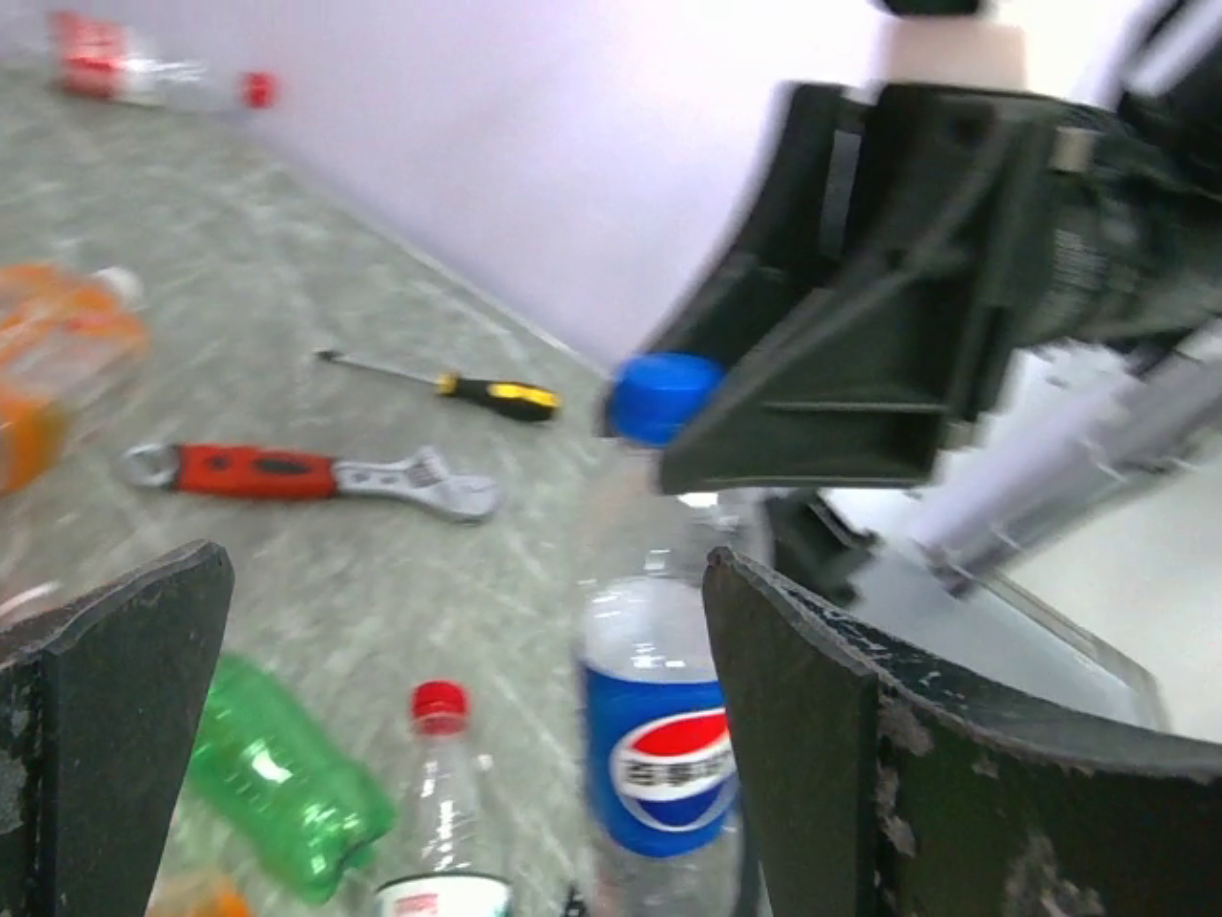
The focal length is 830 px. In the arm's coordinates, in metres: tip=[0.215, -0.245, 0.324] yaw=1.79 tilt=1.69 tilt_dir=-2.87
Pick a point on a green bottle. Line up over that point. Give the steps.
Green bottle: at (298, 797)
Spot straight below the gripper: below the picture
Error right in the picture: about 0.025 m
Error up in the picture: about 0.064 m
Picture right, in the arm's axes = (cos(yaw), sin(yaw)) = (cos(1.79), sin(1.79)) = (-0.217, 0.976)
Picture up, in the arm's axes = (-sin(yaw), cos(yaw)) = (-0.976, -0.217)
Move = error right * picture right + error up * picture up = 0.025 * (-0.217, 0.976) + 0.064 * (-0.976, -0.217) = (-0.068, 0.011) m
New position = tip + move = (0.215, -0.245) + (-0.068, 0.011) = (0.147, -0.234) m
Distance to move = sqrt((-0.068)^2 + 0.011^2) = 0.069 m
Lined up before moving (within 0.02 m)? 0.069 >= 0.02, so no
